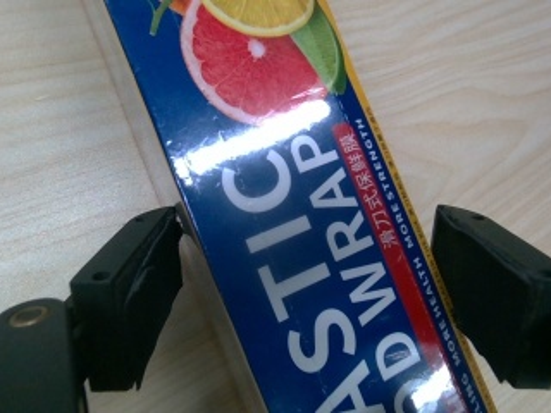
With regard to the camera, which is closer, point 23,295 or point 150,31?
point 150,31

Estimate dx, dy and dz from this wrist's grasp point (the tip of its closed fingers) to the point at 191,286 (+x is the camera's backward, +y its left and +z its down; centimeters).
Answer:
(-0.6, 3.4, 1.8)

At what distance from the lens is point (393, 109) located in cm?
15.8

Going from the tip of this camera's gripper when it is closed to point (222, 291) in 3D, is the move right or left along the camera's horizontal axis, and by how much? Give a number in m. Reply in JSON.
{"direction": "left", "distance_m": 0.018}

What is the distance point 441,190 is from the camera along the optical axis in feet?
0.53

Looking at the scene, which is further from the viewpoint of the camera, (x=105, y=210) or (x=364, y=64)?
(x=364, y=64)

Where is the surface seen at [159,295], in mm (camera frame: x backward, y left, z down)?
(-79, 25, 19)

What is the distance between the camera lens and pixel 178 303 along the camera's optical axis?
0.12 metres

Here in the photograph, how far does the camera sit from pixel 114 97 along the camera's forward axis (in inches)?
4.74

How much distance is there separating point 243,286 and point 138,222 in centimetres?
3.0

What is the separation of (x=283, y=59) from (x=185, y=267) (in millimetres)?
69

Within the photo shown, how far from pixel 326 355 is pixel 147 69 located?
2.63 inches

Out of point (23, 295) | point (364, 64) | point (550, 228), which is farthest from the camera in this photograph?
point (550, 228)

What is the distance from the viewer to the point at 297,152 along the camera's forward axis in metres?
0.08

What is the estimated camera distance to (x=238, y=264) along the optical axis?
0.07 m

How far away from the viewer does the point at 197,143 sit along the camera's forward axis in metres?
0.07

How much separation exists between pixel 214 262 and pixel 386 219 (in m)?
0.04

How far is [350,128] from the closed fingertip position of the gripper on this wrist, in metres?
0.04

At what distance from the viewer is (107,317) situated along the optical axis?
0.202 ft

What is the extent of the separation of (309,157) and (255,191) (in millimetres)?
14

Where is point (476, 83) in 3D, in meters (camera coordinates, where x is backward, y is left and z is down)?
(-0.178, -0.095, -0.058)

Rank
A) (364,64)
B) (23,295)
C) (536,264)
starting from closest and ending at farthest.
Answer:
(536,264) < (23,295) < (364,64)

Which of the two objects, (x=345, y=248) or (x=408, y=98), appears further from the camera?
(x=408, y=98)

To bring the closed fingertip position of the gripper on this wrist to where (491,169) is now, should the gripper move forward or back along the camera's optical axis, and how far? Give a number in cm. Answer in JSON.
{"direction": "forward", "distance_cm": 5.9}

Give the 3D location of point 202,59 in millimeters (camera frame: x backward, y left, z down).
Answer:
(-76, 15, -30)

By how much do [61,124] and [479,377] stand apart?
129 mm

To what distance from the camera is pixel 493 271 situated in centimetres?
7.4
